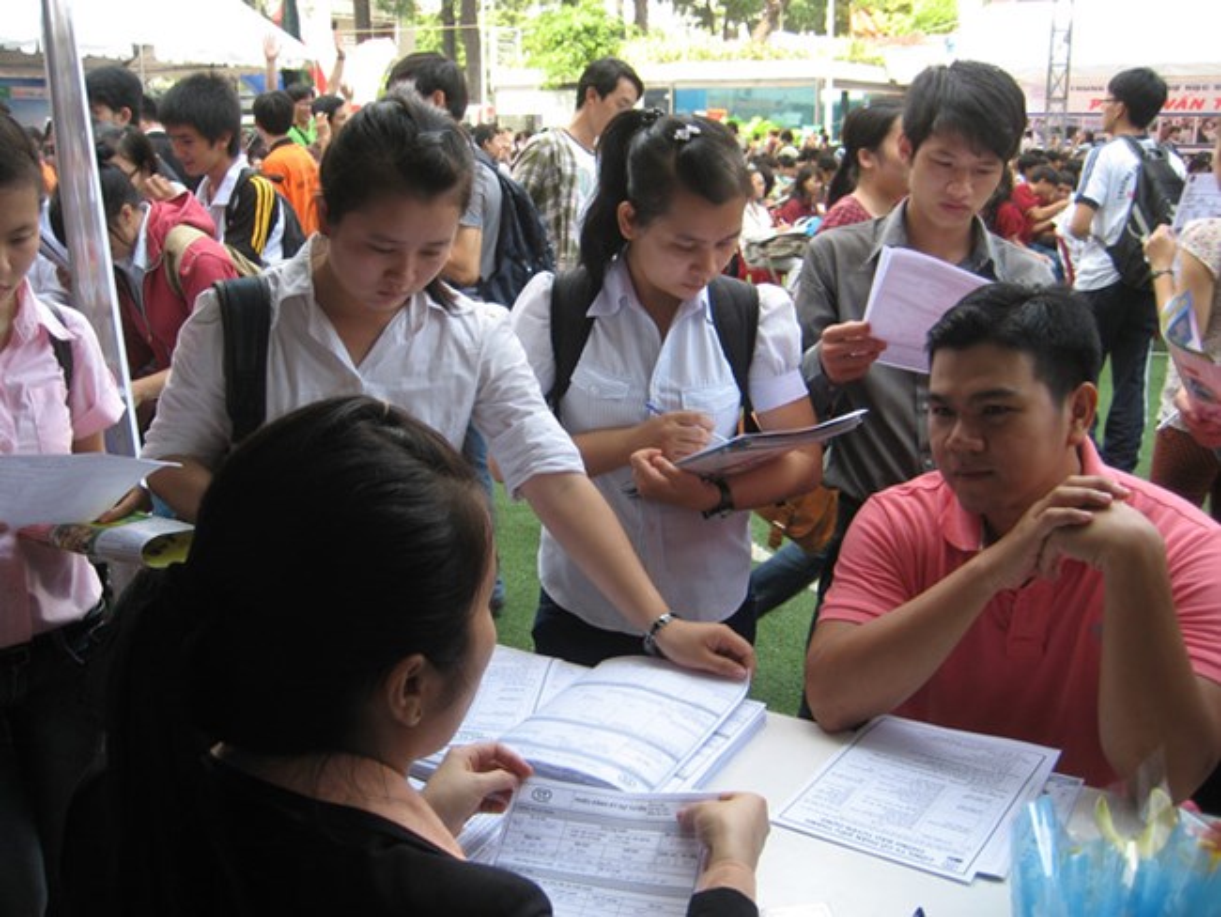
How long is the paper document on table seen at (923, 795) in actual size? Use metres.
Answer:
I'd put the paper document on table seen at (923, 795) at 0.276 metres.
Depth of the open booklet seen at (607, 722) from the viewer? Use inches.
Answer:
Depth: 75.5 inches.
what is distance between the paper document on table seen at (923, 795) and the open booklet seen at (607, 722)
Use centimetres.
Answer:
34.3 centimetres
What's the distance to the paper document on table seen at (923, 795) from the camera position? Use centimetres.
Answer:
It's about 188.6 centimetres away.
